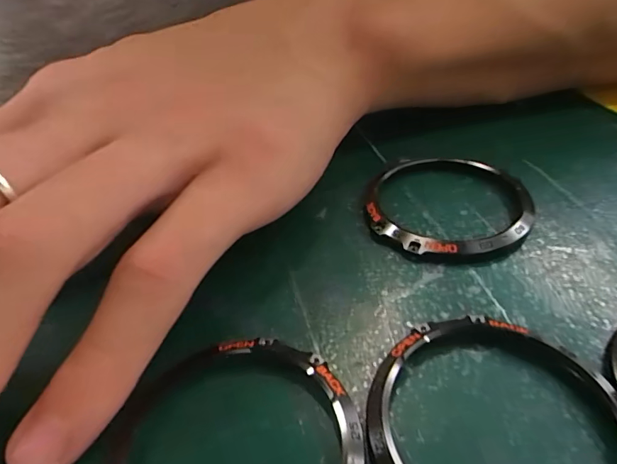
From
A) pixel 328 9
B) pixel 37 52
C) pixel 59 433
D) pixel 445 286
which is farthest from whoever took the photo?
pixel 37 52

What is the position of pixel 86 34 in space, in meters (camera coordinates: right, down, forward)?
(-0.089, -0.079, 0.177)

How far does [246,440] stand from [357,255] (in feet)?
0.182

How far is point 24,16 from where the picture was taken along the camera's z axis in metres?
0.165

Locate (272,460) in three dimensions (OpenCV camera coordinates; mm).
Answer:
(-7, 42, 82)

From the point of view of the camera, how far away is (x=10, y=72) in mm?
178

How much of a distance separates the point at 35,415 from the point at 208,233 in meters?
0.047

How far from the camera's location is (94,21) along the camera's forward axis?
0.578ft

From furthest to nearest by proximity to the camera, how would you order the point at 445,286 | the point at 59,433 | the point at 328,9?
the point at 328,9
the point at 445,286
the point at 59,433

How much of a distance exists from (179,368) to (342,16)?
0.115 metres

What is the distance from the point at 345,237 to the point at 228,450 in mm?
64

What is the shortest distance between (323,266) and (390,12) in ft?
0.294

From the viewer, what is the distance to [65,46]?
177 mm

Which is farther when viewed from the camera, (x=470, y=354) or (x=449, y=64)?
(x=449, y=64)

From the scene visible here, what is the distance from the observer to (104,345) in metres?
0.084

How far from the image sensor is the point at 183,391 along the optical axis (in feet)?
0.303

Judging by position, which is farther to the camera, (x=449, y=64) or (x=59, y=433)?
(x=449, y=64)

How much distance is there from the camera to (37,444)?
8.1 centimetres

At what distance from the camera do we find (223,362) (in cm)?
9.6

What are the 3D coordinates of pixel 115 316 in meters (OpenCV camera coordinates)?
(-0.037, 0.016, 0.085)

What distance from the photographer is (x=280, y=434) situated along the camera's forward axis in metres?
0.084

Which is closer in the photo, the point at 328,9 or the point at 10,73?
the point at 328,9

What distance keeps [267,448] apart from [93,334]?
0.040m
